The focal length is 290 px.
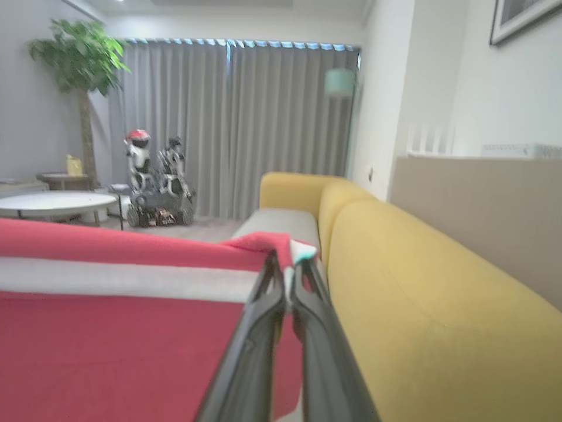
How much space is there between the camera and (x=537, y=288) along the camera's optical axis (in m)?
0.528

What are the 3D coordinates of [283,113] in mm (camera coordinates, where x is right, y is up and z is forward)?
(26, 1154, 3560)

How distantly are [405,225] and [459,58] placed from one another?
1178 mm

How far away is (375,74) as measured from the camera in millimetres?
2331

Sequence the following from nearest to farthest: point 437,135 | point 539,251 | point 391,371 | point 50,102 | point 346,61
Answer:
1. point 391,371
2. point 539,251
3. point 437,135
4. point 50,102
5. point 346,61

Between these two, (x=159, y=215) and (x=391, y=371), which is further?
(x=159, y=215)

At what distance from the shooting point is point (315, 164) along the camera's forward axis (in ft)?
11.864

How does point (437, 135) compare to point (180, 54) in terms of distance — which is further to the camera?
point (180, 54)

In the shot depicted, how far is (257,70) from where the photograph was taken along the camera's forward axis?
11.532 ft

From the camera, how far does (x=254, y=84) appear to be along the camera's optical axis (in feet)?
11.614

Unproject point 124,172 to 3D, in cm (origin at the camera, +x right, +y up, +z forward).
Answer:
(-196.3, 48.4, 368.9)

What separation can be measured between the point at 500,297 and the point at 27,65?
3.587 m

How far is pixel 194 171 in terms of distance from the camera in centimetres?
376.8

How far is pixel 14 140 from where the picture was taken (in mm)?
2447

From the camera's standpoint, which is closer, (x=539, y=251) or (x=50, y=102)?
(x=539, y=251)

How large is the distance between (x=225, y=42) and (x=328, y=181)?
2119 mm

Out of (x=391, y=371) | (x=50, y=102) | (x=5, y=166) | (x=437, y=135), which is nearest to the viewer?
(x=391, y=371)

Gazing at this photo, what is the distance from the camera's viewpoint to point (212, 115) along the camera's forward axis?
143.24 inches

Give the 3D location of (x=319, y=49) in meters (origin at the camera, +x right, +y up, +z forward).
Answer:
(0.439, 1.835, 3.420)

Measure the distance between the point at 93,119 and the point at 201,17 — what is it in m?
1.673

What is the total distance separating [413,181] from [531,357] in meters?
1.042

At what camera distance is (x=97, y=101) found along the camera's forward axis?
3396mm

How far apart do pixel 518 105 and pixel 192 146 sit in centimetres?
336.0
